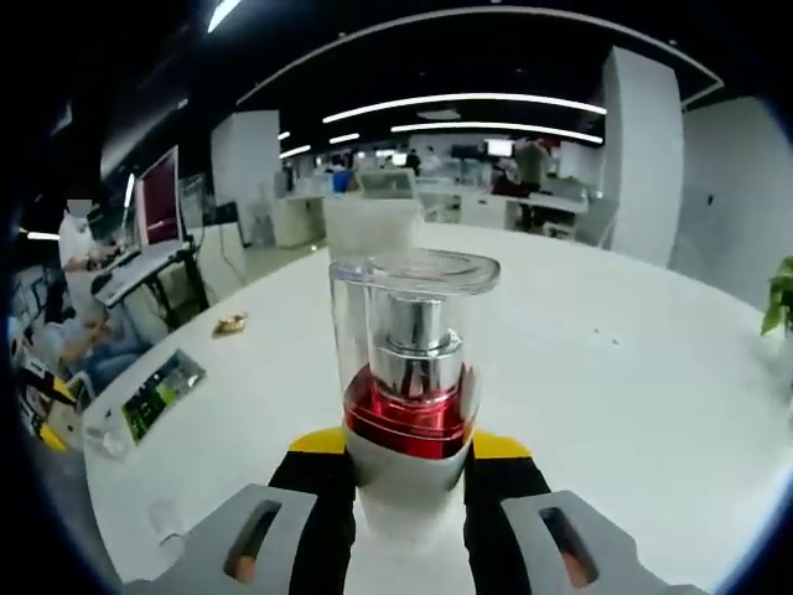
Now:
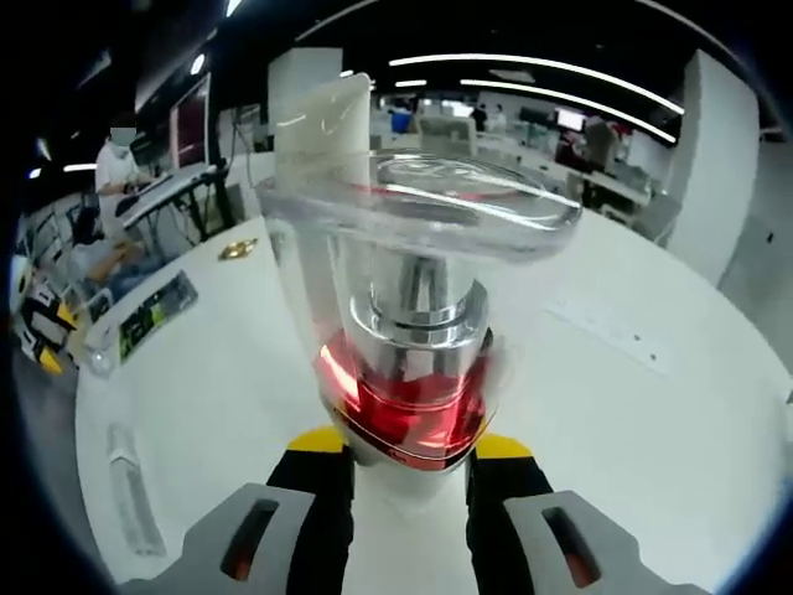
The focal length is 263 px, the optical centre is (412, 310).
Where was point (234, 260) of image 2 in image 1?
[230, 336]
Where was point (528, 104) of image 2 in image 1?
[458, 140]
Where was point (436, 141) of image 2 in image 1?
[378, 194]
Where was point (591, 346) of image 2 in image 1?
[559, 347]
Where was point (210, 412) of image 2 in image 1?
[258, 472]
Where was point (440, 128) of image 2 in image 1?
[381, 181]
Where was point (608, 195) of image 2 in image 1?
[548, 212]
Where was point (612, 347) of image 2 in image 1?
[577, 344]
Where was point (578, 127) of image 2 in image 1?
[508, 152]
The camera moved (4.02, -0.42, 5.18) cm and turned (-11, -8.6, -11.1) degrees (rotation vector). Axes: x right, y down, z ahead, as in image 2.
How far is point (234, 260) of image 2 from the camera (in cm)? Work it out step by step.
Same point in image 1: (230, 336)
Lens distortion: too large to triangulate
Estimated depth ≈ 33.1 cm
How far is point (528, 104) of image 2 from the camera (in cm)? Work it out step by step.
Same point in image 1: (458, 140)
Lens distortion: too large to triangulate
Estimated depth ≈ 314.5 cm
